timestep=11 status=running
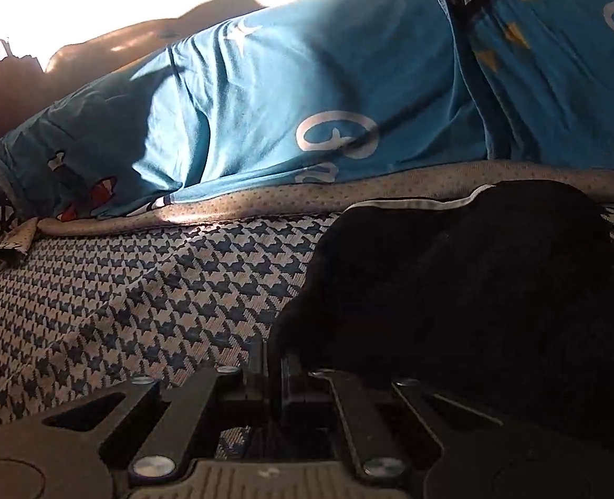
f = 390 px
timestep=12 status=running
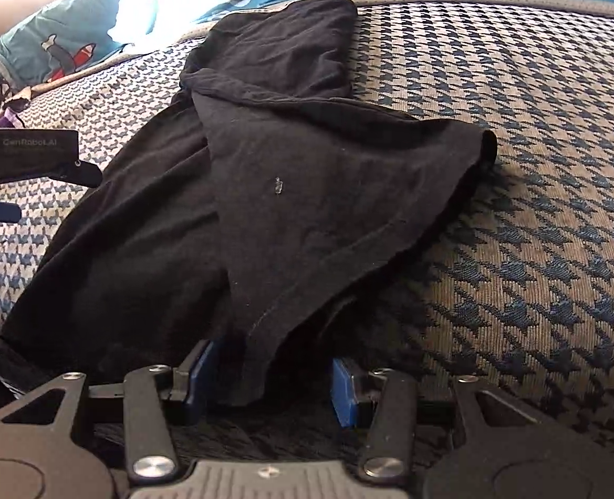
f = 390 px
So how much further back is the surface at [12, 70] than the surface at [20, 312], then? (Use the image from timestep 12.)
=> Approximately 416 mm.
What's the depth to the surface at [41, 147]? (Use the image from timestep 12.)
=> The camera is 184 mm from the surface at [41, 147].
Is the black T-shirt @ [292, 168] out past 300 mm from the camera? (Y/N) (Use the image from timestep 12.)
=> N
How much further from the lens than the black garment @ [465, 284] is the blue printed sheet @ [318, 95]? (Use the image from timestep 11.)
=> Something like 128 mm.
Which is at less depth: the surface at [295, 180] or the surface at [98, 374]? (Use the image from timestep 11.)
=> The surface at [98, 374], by the look of it.
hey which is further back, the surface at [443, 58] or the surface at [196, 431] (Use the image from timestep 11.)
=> The surface at [443, 58] is further away.
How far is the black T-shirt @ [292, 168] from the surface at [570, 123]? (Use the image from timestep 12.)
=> Somewhere around 215 mm.
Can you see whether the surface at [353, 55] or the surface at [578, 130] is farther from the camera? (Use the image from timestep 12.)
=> That would be the surface at [353, 55].
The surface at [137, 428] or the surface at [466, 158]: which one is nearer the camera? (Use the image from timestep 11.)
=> Going with the surface at [137, 428].
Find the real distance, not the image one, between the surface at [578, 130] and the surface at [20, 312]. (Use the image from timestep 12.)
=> Around 410 mm.
